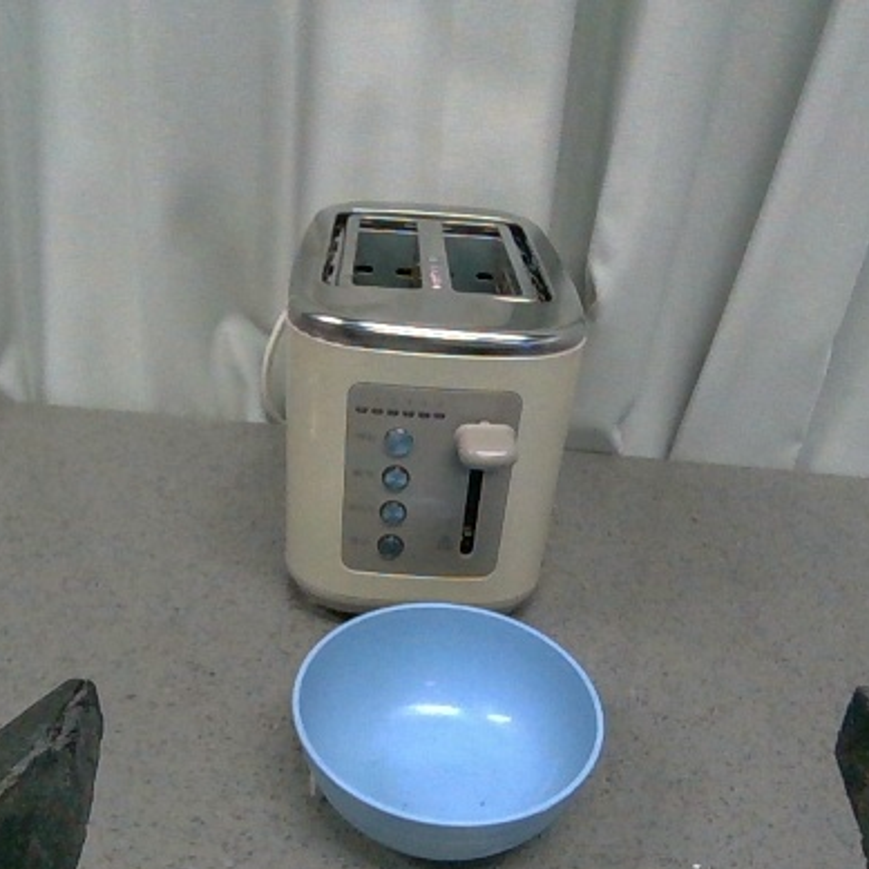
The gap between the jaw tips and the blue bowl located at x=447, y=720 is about 353 mm.
